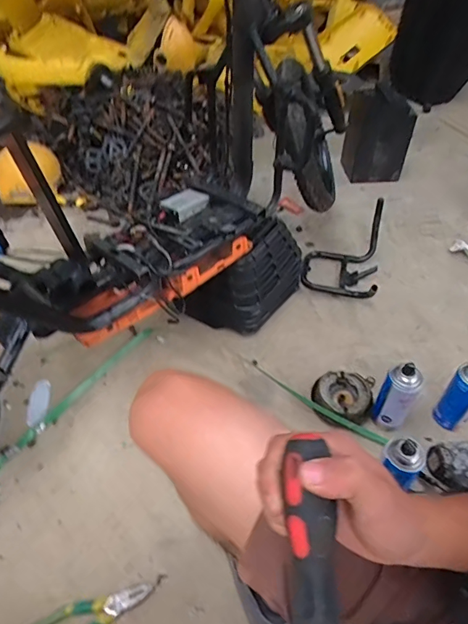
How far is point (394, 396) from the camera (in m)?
0.855
